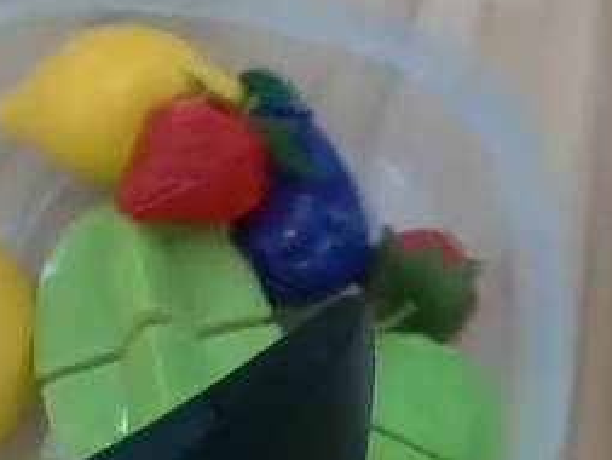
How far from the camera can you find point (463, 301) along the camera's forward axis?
198 millimetres

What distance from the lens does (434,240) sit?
0.668ft

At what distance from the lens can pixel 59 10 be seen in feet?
0.722

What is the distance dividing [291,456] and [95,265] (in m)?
0.117

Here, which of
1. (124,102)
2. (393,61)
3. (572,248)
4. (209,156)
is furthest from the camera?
(572,248)

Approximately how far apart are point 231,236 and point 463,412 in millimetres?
70

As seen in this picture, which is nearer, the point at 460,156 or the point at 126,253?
the point at 126,253

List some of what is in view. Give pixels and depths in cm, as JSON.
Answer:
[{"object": "red strawberry", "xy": [189, 161], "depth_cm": 17.8}]

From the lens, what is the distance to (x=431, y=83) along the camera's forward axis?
218mm

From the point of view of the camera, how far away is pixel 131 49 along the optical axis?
0.676 ft

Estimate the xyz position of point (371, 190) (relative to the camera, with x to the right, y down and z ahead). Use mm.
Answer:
(21, -13, 251)

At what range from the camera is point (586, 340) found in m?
0.235

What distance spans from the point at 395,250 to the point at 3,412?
0.094 metres

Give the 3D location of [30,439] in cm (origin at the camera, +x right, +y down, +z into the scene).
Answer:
(-6.0, 4.6, 18.9)

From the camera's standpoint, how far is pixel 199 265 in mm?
187

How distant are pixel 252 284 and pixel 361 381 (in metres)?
0.095

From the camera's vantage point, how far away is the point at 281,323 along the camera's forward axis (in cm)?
19.7

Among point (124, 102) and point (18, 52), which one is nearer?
point (124, 102)
